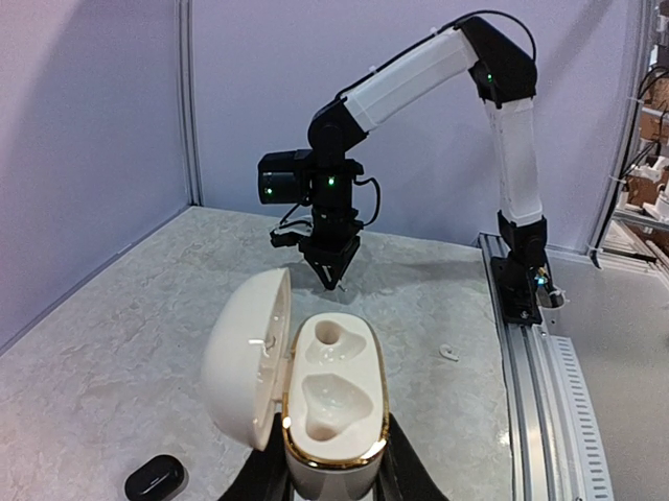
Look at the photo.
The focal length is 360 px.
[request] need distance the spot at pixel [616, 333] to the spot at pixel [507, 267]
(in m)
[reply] The spot at pixel [616, 333] and the spot at pixel [507, 267] sit about 0.242 metres from each other.
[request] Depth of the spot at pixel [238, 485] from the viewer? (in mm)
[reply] In camera coordinates, the spot at pixel [238, 485] has a depth of 61 millimetres.
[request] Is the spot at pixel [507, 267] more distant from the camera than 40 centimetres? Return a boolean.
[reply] True
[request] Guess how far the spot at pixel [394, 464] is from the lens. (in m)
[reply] From where the picture was taken, the spot at pixel [394, 464] is about 0.067 metres away.
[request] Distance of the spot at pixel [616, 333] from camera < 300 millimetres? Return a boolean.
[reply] False
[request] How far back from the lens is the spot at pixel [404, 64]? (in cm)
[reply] From the viewpoint of this photo, the spot at pixel [404, 64] is 38.6 centimetres away.
